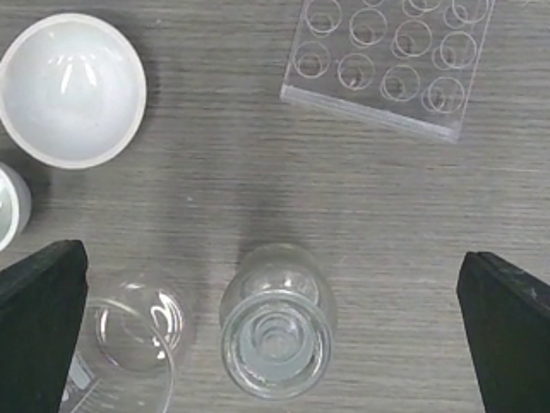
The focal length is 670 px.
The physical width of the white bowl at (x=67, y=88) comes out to 6.5 cm.
